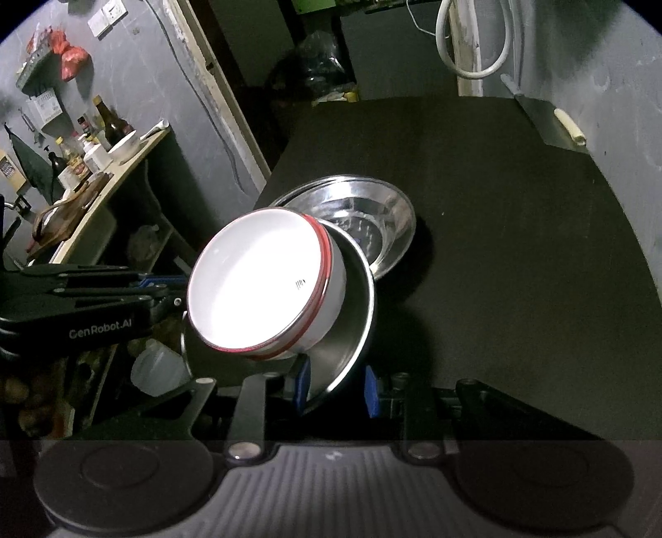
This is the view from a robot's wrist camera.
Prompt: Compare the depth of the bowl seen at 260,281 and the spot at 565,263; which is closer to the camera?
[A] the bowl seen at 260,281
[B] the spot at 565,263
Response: A

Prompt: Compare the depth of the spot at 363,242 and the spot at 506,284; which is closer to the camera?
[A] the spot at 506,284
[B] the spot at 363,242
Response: A

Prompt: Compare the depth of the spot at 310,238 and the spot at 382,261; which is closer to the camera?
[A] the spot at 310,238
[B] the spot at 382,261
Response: A

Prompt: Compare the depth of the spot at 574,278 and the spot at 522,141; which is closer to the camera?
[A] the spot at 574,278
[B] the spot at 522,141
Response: A

